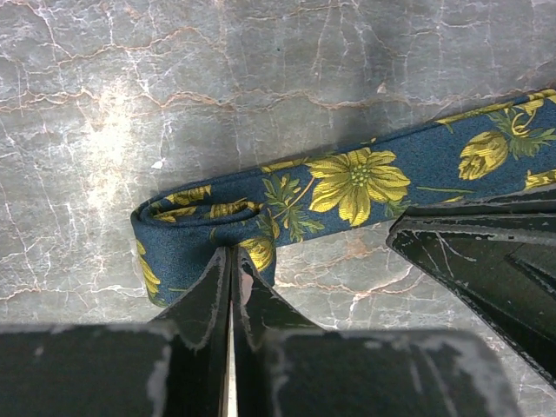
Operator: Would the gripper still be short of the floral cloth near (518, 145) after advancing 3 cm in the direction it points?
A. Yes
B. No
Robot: A
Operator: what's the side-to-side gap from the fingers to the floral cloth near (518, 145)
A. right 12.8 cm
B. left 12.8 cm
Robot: A
